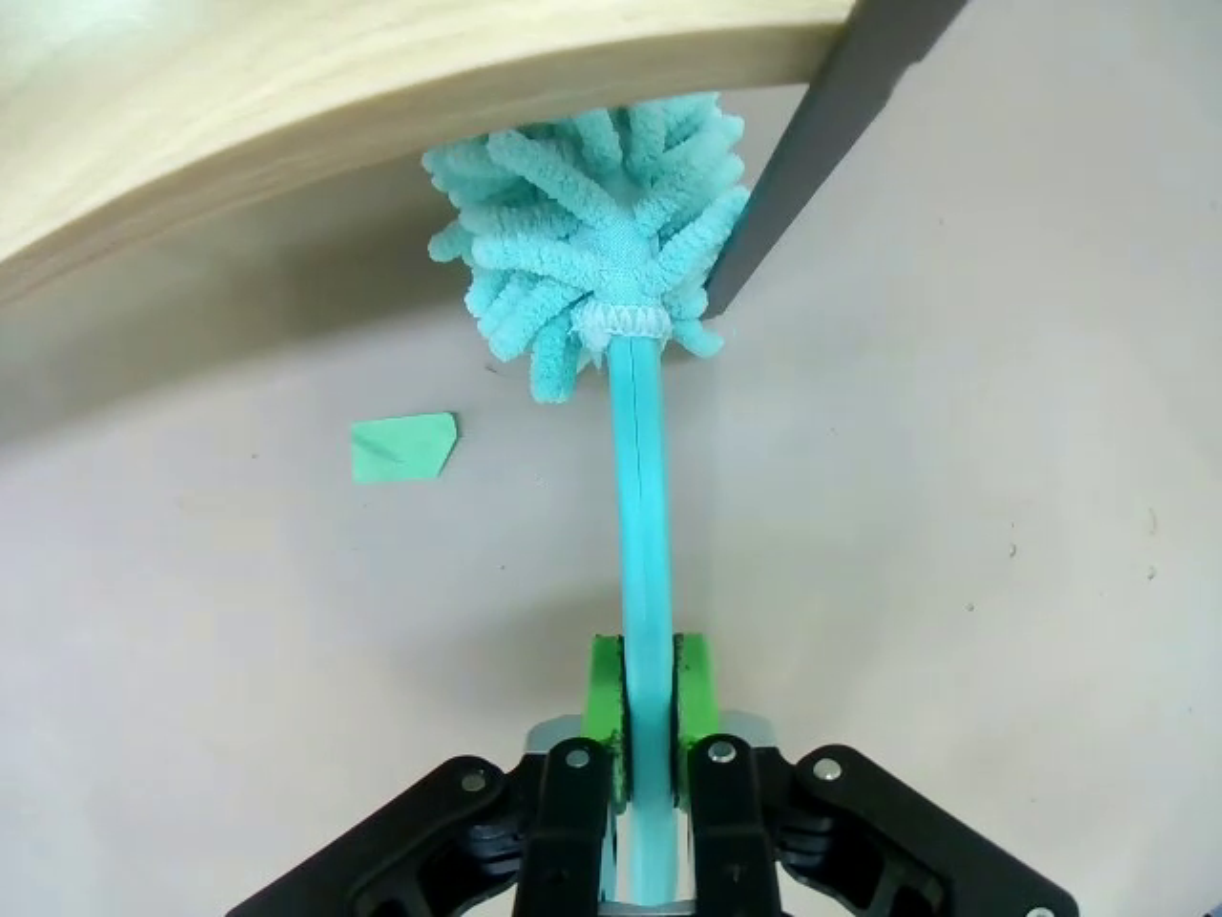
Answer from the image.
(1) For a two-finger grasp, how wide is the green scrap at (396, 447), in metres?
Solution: 0.021 m
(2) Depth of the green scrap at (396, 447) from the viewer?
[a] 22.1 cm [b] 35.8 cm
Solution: [a] 22.1 cm
